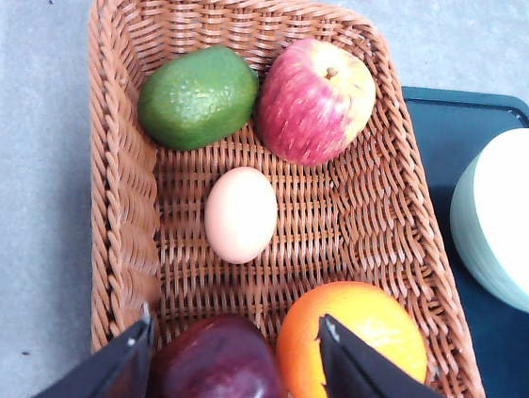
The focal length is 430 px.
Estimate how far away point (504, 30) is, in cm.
45.1
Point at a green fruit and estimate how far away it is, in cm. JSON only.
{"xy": [197, 99], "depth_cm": 24.5}
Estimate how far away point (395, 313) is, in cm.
22.4
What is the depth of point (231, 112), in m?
0.259
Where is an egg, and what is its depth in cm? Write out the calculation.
Position in the image: (241, 207)
Edges: (240, 167), (240, 263)
Size in pixels = 263 − 167 = 96 px
True size ≈ 5.8 cm
Distance from the camera = focal length × true size / size in pixels = 430 × 5.8 / 96 = 26.0 cm
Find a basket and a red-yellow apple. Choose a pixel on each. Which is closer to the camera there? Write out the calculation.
Basket: pixel (356, 216), depth ≈ 29.5 cm
Red-yellow apple: pixel (318, 91), depth ≈ 24.7 cm
Comparison: 24.7 < 29.5
Answer: red-yellow apple
